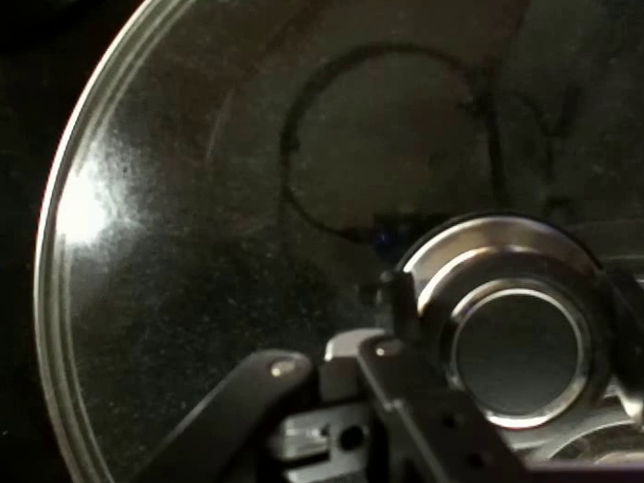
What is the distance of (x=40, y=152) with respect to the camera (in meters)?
0.285

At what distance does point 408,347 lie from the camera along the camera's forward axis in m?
0.124

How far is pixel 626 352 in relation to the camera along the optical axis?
0.474ft

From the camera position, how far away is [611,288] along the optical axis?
0.154m

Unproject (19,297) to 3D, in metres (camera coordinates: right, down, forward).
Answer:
(-0.125, 0.024, 0.298)

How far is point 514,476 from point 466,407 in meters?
0.017

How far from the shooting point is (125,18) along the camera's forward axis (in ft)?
0.885

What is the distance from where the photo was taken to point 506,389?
0.473ft

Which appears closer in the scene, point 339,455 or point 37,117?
point 339,455

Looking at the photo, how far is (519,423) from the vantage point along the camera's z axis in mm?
145

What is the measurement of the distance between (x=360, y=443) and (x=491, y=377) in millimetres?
40

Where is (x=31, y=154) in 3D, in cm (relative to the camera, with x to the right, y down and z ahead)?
(-11.5, -3.5, 28.6)

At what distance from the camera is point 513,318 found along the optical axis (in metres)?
0.143

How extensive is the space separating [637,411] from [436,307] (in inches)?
1.89

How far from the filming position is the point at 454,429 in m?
0.093

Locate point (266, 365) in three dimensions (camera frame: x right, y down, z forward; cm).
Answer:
(-0.9, 2.1, 11.8)

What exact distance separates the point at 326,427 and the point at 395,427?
0.063 ft

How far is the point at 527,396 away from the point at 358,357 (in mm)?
45

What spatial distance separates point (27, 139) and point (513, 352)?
0.728ft
